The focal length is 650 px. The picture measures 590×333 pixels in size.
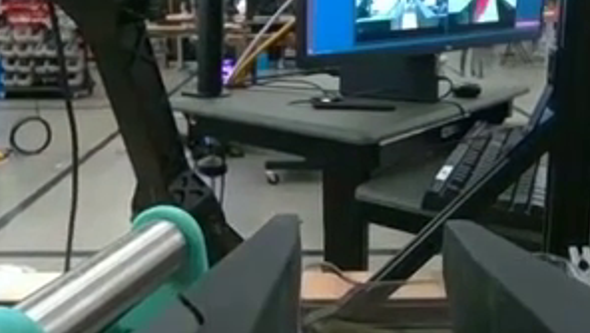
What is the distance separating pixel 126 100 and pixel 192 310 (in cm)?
48.9

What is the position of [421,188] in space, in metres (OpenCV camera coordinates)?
(0.179, 0.030, 0.910)

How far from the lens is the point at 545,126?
0.598m

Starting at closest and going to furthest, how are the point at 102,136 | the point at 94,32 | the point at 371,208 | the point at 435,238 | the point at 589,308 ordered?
the point at 589,308 → the point at 94,32 → the point at 435,238 → the point at 371,208 → the point at 102,136

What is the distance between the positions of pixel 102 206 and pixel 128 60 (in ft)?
9.858

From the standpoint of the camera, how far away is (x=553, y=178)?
0.608 metres

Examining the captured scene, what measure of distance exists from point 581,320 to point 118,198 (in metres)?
3.579

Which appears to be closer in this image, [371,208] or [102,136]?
[371,208]

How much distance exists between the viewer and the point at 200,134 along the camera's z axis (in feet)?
3.518

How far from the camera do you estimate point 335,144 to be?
940mm

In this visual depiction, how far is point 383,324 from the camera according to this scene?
0.656 m

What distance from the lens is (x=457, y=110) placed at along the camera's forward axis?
1.078m

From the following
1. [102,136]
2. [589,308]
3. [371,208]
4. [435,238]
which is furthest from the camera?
[102,136]

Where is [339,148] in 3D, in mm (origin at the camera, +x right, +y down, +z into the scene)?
(66, -27, 940)

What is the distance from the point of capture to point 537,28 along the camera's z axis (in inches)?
50.01

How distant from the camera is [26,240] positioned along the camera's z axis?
9.924 ft

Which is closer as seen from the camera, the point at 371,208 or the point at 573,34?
the point at 573,34

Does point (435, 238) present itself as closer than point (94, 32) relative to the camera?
No

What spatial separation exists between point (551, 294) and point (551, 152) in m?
0.569

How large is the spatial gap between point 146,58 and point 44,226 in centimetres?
289.4

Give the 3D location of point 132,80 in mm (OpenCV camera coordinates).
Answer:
(-132, -71, 528)

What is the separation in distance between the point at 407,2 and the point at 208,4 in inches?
13.45

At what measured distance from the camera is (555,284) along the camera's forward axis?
0.079 metres
